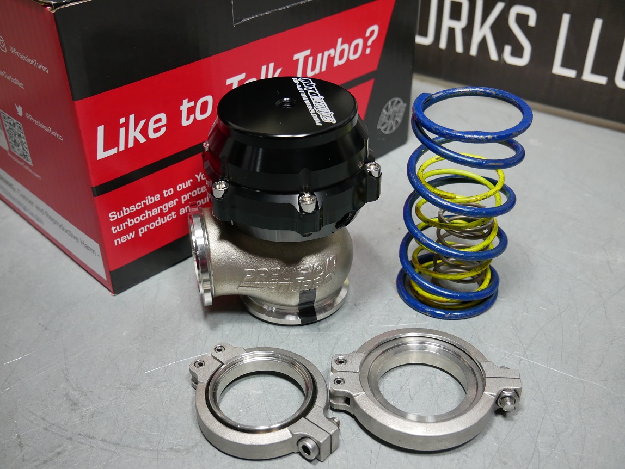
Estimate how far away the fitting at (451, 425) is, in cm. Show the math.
Edge pixels: (330, 367), (518, 404)
Physical size ≈ 9.7 cm
Size in the image = √((518 − 330)² + (404 − 367)²) = 192 px
Focal length ≈ 720 px
Distance from the camera = focal length × physical size / size in the image = 720 × 9.7 / 192 = 36.4 cm
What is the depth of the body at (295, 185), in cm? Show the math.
Edge pixels: (283, 76), (283, 324)
Physical size ≈ 13.9 cm
Size in the image = 324 − 76 = 248 px
Distance from the camera = focal length × physical size / size in the image = 720 × 13.9 / 248 = 40.4 cm
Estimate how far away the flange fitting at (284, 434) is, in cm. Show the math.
Edge pixels: (197, 420), (338, 421)
Physical size ≈ 7.0 cm
Size in the image = √((338 − 197)² + (421 − 420)²) = 141 px
Distance from the camera = focal length × physical size / size in the image = 720 × 7.0 / 141 = 35.7 cm
